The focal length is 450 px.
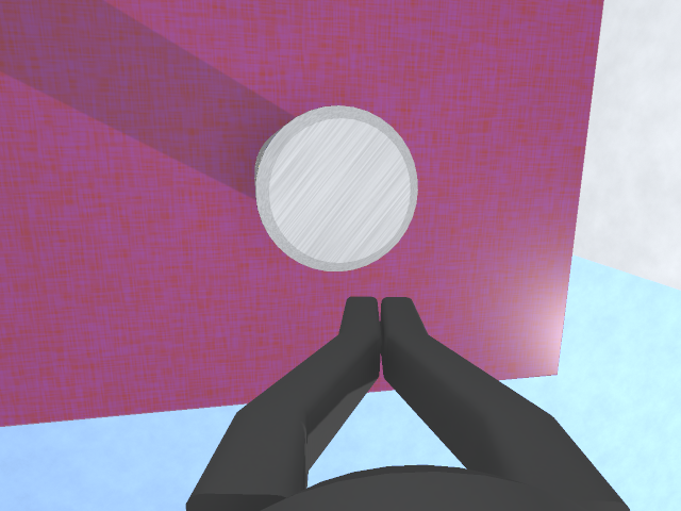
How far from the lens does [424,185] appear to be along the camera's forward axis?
0.286 metres

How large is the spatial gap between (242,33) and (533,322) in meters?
0.267

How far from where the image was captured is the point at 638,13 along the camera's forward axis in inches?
24.86

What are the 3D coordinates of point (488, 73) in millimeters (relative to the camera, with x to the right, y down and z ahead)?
(91, -111, 277)

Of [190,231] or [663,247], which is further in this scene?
[663,247]

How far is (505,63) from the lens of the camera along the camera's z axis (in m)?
0.278

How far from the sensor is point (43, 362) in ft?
0.875

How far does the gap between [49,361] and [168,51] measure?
19.2 cm

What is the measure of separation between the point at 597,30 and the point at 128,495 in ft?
4.338

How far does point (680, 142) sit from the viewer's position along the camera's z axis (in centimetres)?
57.7

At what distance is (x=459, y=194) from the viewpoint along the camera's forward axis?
0.955 ft

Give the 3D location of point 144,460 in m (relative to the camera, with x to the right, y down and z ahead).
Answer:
(-0.486, 0.507, 1.117)

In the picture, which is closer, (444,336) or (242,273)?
(242,273)

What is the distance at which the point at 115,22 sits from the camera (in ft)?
0.771

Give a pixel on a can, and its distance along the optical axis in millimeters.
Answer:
[335, 187], 140 millimeters

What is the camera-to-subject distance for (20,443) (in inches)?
41.38

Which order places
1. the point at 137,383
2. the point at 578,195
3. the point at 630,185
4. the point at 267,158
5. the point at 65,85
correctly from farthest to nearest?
the point at 630,185
the point at 578,195
the point at 137,383
the point at 65,85
the point at 267,158

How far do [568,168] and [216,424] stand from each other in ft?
3.493
